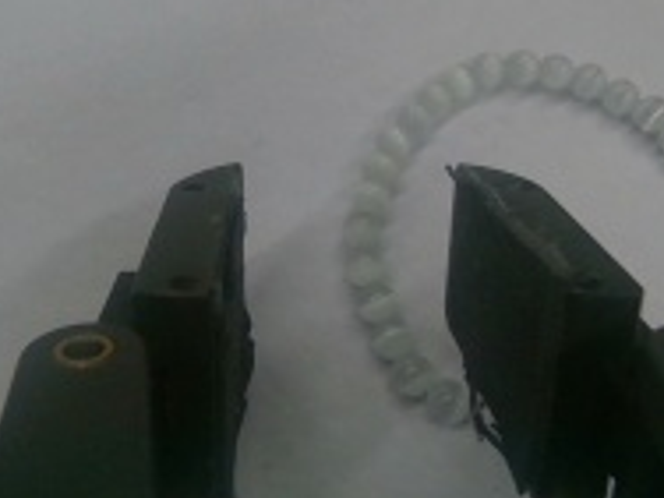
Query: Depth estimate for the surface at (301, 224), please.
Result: About 0.119 meters.
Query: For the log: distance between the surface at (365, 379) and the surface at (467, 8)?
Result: About 0.072 meters.
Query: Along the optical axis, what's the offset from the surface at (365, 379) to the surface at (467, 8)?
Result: About 0.030 meters.
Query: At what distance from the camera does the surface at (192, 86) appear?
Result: About 0.128 meters.
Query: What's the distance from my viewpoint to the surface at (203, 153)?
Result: About 0.123 meters.
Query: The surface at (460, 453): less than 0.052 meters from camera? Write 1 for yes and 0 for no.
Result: 0
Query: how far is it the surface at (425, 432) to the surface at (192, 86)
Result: About 0.068 meters.
